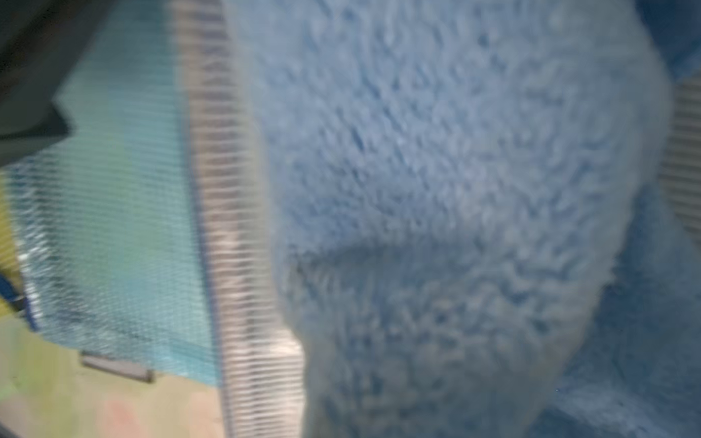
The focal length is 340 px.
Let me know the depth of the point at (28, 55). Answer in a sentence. The point at (28, 55) appears at a camera distance of 3 inches.
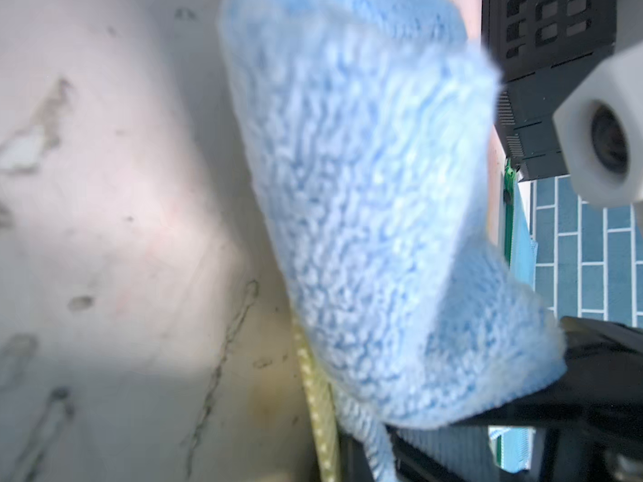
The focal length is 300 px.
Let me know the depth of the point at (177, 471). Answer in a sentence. The point at (177, 471) appears at a camera distance of 2 inches.
